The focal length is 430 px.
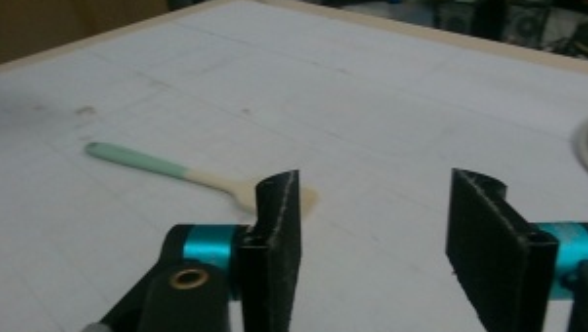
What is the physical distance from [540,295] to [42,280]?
0.26 meters

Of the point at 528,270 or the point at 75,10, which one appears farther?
the point at 75,10

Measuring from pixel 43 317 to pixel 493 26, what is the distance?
1.89 meters

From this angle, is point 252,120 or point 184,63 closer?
point 252,120

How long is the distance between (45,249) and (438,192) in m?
0.25

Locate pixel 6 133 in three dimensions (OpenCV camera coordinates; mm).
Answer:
(-254, -28, 401)

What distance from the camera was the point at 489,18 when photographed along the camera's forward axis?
1679 mm

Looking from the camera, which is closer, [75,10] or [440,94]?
[440,94]

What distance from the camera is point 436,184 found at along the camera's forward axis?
0.28 metres

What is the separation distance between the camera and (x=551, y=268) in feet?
0.21

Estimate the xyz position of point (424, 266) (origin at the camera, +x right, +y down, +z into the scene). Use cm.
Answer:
(7.2, 5.6, 22.7)

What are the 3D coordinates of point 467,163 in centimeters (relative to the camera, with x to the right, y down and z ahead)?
(12.7, -0.2, 29.9)

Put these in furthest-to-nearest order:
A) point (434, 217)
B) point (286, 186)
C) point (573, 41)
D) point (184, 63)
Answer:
point (573, 41) → point (184, 63) → point (434, 217) → point (286, 186)

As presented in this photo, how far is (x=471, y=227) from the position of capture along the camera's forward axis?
0.09m

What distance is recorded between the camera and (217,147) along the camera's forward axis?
1.141ft

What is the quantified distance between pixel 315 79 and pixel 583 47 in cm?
91.5

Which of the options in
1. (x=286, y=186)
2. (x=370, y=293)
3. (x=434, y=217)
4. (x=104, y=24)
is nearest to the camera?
(x=286, y=186)

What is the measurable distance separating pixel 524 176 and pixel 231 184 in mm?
204

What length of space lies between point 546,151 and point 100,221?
318 mm

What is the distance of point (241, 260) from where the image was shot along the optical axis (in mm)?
72

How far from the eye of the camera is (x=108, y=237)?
0.28m

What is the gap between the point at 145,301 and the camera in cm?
6.4

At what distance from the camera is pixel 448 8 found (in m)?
1.61
